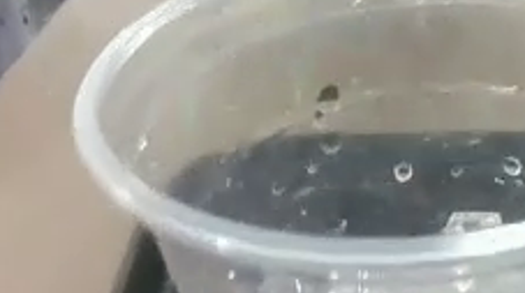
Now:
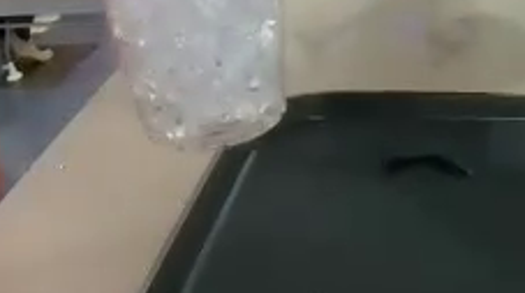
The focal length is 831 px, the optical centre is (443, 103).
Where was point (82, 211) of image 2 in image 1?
out of view
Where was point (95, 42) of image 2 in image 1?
out of view
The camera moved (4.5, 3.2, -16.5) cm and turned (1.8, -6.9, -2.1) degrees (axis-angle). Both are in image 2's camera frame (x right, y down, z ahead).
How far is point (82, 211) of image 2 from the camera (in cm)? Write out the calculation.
In image 1: out of view, so can't triangulate
Estimated depth ≈ 44.7 cm
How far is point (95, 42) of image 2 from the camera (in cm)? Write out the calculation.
In image 1: out of view, so can't triangulate
Estimated depth ≈ 299.1 cm
